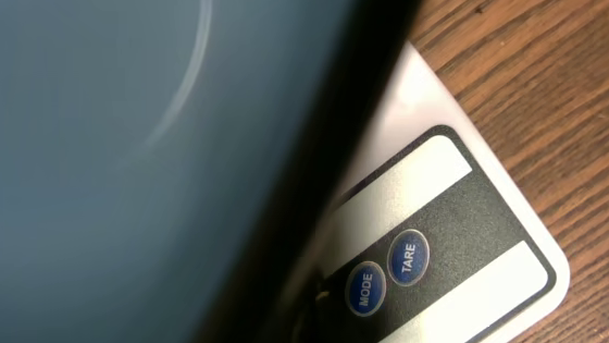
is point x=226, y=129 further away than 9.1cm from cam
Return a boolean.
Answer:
True
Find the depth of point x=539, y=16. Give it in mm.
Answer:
105mm
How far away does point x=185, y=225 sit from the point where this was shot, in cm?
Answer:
12.2cm
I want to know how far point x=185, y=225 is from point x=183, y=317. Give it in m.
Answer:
0.032m
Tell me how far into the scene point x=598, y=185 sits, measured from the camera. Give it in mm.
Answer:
104mm
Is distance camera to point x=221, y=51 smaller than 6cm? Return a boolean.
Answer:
False
